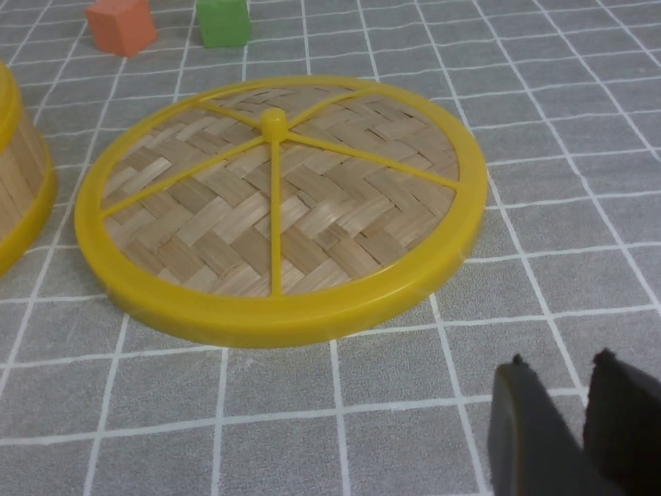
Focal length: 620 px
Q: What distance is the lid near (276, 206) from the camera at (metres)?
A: About 0.318 m.
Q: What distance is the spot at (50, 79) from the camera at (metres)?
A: About 0.485 m.
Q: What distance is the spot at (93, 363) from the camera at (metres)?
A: About 0.279 m.
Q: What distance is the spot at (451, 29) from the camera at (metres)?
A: About 0.506 m.
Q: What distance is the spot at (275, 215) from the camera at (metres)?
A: About 0.313 m.
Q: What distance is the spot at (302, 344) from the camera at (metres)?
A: About 0.279 m.
